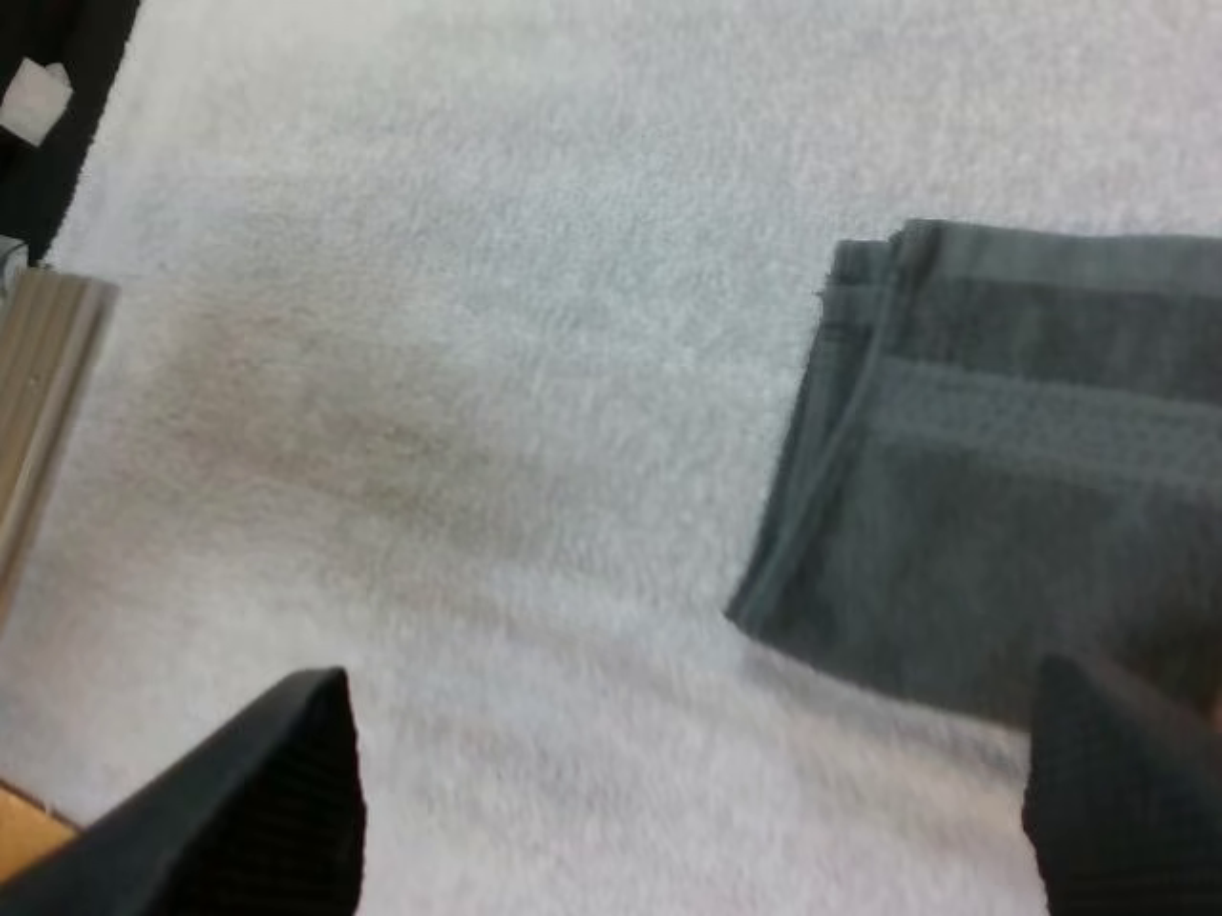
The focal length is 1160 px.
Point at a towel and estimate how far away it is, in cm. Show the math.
Position in the image: (995, 500)
Endpoints: (970, 713), (1001, 229)
Size in pixels = sqrt((1001 - 970)^2 + (713 - 229)^2) = 485 px
Real size: about 16.5 cm
Depth = focal length * real size / size in pixels = 1160 * 16.5 / 485 = 39.5 cm
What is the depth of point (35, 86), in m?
1.038
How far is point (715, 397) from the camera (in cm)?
44.0
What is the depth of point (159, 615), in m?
0.553
